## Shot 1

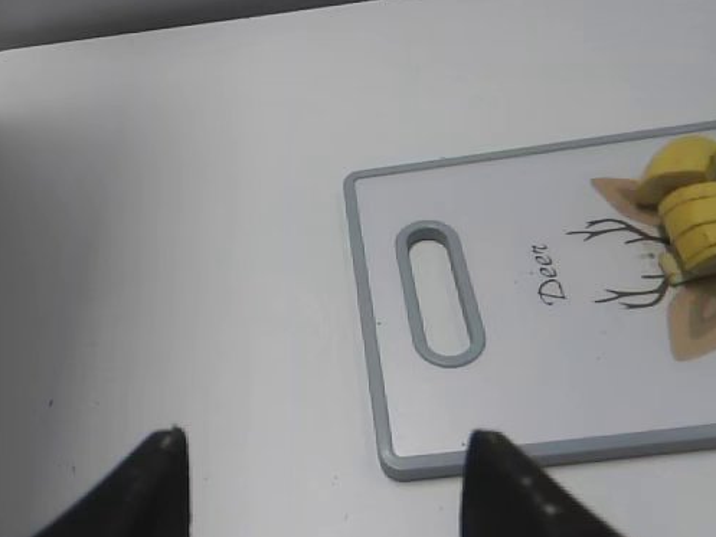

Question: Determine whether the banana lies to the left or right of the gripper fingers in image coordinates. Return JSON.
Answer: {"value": "right"}

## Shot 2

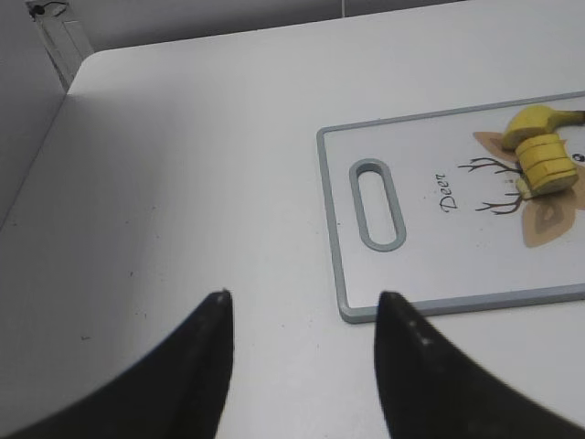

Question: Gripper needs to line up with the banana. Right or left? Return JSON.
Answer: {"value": "right"}

